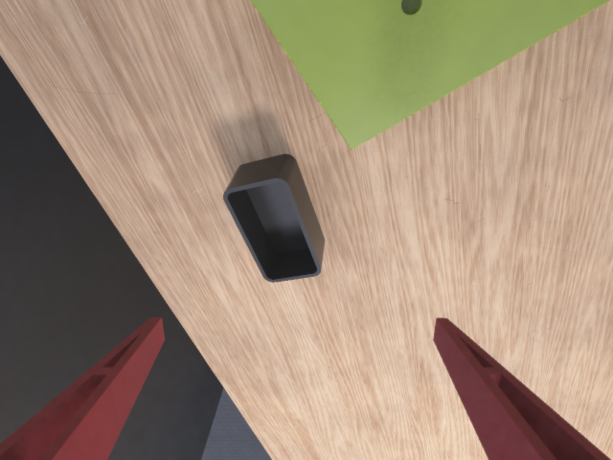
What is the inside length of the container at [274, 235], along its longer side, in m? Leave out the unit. 0.063
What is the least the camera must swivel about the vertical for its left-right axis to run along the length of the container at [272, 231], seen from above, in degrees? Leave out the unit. 72
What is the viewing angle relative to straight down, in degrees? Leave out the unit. 38
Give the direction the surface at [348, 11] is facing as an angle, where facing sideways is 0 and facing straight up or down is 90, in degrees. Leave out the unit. 90
